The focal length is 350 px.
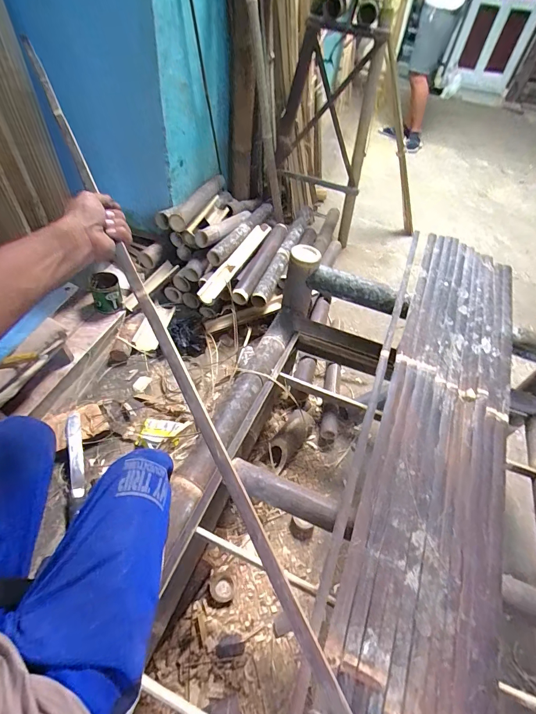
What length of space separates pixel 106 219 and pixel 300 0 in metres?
1.647

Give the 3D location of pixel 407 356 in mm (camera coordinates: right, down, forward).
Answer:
(290, -1, 732)

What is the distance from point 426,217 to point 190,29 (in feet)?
4.841

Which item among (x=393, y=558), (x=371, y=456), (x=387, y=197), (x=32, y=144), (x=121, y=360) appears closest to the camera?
(x=393, y=558)

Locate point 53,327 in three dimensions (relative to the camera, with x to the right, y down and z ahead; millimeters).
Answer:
(-621, -85, 1020)

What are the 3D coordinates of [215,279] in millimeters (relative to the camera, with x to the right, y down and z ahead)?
(-189, -282, 1282)

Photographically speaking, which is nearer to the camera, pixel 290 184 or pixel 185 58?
pixel 185 58

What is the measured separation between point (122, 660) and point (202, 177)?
5.548ft

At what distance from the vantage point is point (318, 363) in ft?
4.118

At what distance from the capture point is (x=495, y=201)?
2.124 metres

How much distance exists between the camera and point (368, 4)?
109.7cm

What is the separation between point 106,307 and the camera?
50.34 inches

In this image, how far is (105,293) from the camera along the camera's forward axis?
4.096ft

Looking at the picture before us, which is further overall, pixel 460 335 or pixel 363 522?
pixel 460 335

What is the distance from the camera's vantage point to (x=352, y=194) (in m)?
1.622

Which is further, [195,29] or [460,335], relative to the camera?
[195,29]

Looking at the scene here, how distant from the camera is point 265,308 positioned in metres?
1.320

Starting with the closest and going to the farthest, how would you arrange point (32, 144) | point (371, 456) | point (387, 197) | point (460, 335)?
1. point (371, 456)
2. point (460, 335)
3. point (32, 144)
4. point (387, 197)

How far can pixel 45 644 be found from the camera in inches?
15.39

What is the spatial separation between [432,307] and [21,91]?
5.601 feet

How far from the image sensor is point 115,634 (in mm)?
411

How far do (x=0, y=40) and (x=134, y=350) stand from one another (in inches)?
43.95

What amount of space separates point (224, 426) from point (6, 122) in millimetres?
1658
